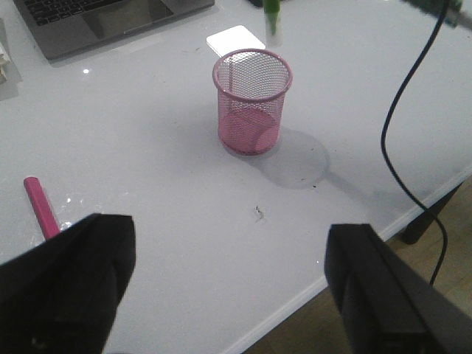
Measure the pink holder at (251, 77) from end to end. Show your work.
Actual size ≈ 12.6 cm
Endpoints: (250, 49), (260, 153)
Apparent size = sqrt((260 - 250)^2 + (153 - 49)^2) = 104 px
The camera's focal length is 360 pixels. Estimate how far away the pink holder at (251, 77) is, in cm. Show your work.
Distance from the camera = focal length * actual size / apparent size = 360 * 12.6 / 104 = 43.6 cm
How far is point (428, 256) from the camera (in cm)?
117.2
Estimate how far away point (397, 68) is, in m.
0.56
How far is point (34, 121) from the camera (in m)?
0.49
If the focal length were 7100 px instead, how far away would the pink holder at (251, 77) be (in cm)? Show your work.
Distance from the camera = focal length * actual size / apparent size = 7100 * 12.6 / 104 = 860.2 cm
